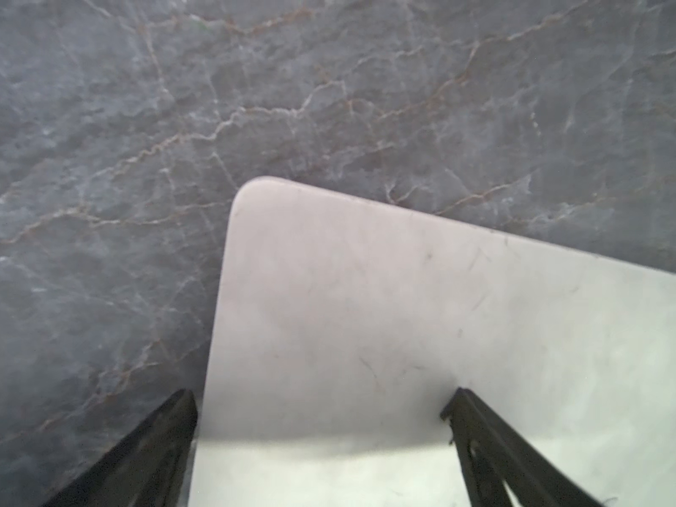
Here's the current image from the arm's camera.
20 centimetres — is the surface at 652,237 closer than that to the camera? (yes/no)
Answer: yes
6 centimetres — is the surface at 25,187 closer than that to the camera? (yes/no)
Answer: no
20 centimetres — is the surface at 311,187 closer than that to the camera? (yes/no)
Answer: yes
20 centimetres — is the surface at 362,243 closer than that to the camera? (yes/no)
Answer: yes
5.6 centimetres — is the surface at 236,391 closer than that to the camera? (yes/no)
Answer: no
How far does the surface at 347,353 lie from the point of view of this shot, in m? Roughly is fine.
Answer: Maybe 0.09 metres.
